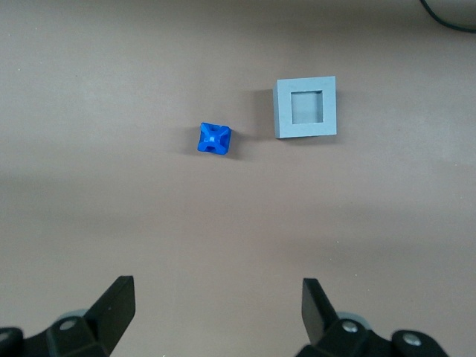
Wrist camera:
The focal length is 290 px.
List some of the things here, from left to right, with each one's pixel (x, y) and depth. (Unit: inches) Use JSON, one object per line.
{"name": "small blue plastic cube", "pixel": [214, 138], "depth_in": 17.5}
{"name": "light blue square block", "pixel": [303, 107], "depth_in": 18.1}

